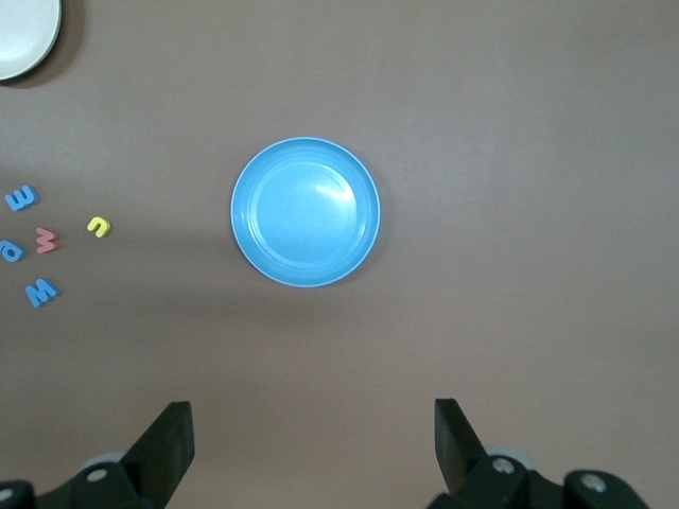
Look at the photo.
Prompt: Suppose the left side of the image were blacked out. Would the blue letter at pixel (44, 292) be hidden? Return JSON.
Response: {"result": "yes"}

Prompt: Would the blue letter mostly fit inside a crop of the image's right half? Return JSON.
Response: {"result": "no"}

